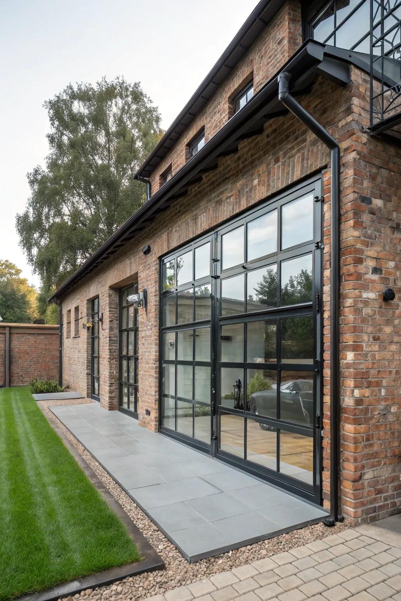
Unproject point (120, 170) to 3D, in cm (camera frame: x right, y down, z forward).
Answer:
(-392, -637, 1945)

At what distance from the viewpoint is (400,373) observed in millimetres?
3486

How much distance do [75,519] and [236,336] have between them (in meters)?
2.52

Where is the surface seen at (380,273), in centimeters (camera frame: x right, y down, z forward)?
(153, -23, 337)

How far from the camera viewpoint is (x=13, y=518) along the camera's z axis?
345cm

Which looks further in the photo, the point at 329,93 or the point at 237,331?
the point at 237,331

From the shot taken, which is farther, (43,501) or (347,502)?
(43,501)

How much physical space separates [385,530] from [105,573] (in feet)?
6.91

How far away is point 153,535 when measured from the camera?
3.17m

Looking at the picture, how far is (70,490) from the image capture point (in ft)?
13.6

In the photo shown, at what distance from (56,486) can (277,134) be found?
4405 millimetres

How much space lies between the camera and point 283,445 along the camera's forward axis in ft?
13.0

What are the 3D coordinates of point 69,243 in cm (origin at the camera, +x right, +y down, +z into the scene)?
(-596, -261, 1809)

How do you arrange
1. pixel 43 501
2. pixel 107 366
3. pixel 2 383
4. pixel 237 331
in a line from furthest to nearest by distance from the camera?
pixel 2 383 > pixel 107 366 > pixel 237 331 > pixel 43 501

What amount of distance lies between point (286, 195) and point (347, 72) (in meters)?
1.17

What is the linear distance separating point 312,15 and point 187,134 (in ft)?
12.3

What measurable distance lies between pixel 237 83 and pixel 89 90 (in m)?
16.5

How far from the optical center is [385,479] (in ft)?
10.9

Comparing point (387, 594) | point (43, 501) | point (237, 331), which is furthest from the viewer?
point (237, 331)

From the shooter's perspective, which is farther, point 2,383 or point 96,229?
point 96,229

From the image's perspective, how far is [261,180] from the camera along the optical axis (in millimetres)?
4289

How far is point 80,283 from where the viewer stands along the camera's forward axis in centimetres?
1362

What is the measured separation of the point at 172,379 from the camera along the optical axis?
6.65 meters
